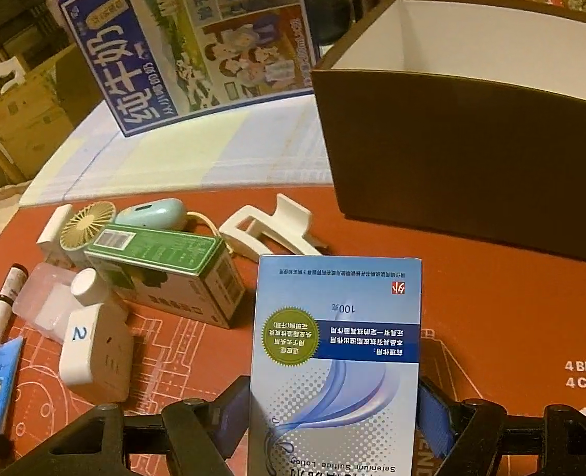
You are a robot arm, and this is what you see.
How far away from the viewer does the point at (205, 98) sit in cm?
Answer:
approx. 45.4 cm
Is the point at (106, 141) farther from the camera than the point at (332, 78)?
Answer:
yes
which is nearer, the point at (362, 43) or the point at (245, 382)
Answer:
the point at (245, 382)
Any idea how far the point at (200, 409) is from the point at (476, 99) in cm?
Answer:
approx. 18.6 cm
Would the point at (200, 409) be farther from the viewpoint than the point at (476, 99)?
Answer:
no
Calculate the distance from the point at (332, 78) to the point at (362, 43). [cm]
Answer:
approx. 10.0 cm
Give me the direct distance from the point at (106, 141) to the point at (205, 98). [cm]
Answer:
approx. 17.3 cm
